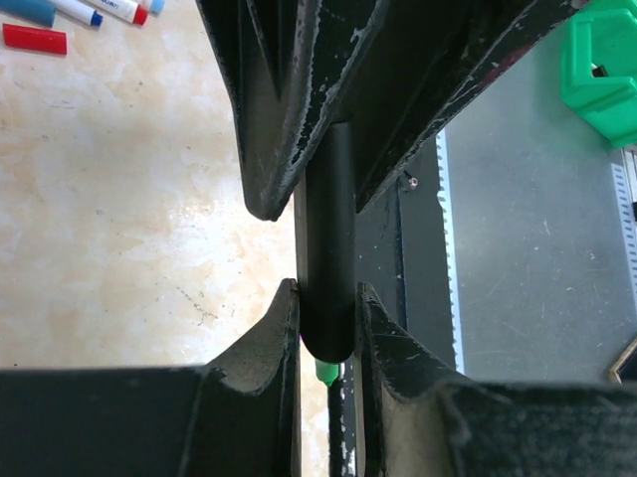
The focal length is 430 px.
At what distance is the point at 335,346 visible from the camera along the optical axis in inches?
4.69

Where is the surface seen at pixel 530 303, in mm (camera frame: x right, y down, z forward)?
(221, 68, 440)

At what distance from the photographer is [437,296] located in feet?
1.228

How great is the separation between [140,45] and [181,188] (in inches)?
3.97

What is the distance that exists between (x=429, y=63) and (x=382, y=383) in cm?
6.7

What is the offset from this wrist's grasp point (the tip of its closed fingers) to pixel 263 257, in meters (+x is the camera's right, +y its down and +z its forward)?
(-0.043, -0.006, 0.154)

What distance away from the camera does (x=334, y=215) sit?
107 millimetres

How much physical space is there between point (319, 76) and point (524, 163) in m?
0.479

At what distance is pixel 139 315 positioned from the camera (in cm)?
25.5

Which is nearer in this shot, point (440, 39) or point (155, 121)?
point (440, 39)

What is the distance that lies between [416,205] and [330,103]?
31.2cm

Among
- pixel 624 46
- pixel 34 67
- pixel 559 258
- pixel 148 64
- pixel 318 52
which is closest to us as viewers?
pixel 318 52

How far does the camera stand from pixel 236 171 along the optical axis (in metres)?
0.306

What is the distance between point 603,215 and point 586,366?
0.215 m

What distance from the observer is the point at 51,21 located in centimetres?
25.9

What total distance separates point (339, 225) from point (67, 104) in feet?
0.749

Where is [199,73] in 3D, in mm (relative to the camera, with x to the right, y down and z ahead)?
(-84, -118, 307)

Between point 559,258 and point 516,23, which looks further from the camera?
point 559,258

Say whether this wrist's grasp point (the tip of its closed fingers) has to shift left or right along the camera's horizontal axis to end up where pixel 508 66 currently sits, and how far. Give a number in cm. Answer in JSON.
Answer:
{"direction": "right", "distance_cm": 3.6}

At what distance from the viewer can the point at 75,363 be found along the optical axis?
234 mm

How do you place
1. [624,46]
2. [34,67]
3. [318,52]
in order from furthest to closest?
[624,46] → [34,67] → [318,52]

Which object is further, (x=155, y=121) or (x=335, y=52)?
(x=155, y=121)

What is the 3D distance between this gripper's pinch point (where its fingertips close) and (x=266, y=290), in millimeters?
157

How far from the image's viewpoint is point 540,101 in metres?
0.538

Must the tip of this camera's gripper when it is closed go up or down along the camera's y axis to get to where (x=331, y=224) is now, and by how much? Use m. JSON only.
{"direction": "up", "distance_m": 0.023}

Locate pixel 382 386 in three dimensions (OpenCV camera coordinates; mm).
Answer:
(10, 23, 67)

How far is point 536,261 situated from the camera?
18.20 inches
